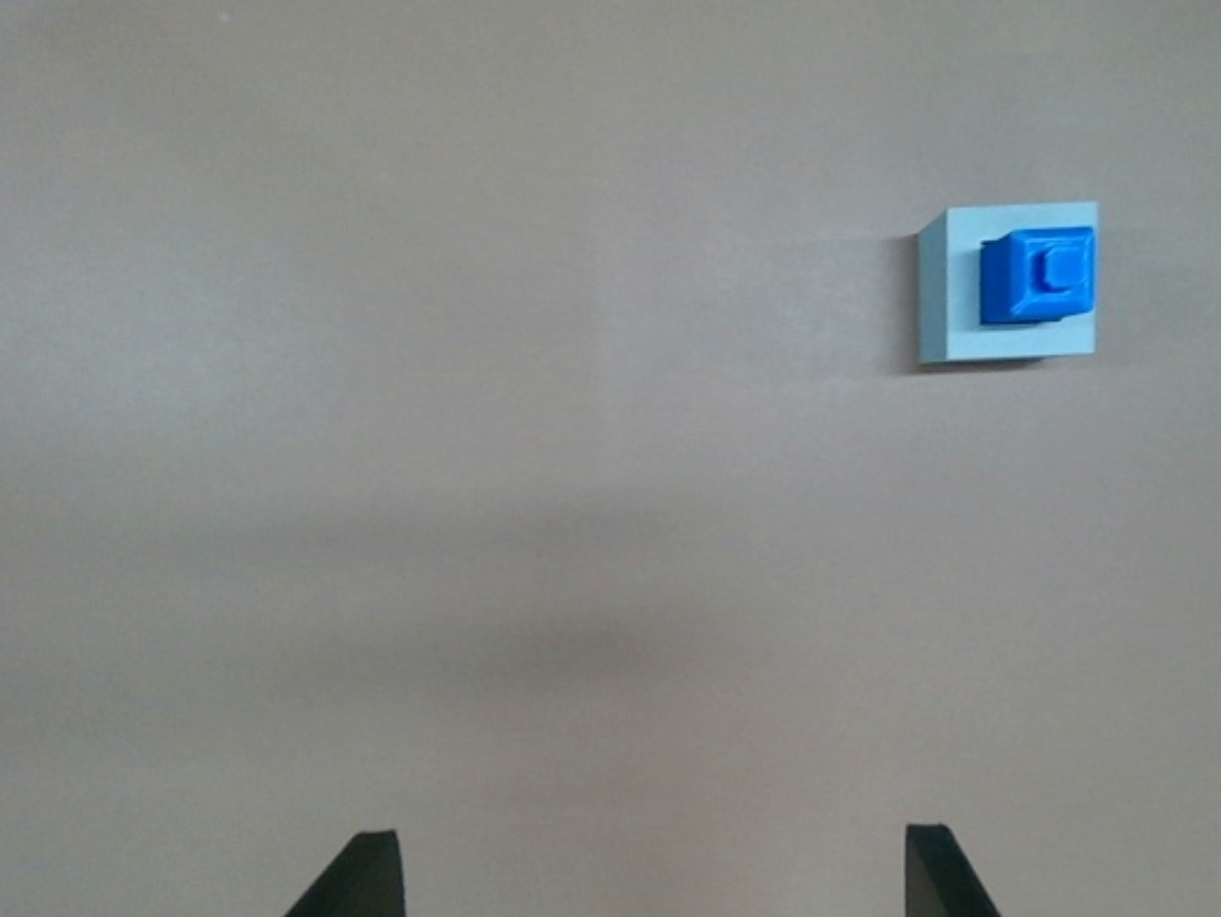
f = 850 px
<question>the small bright-blue plastic block at column 1036, row 270, width
Measure in cm.</question>
<answer>about 6.1 cm</answer>
<question>How far does the camera sit from the small bright-blue plastic block at column 1036, row 270, in cm?</question>
<answer>about 47.6 cm</answer>
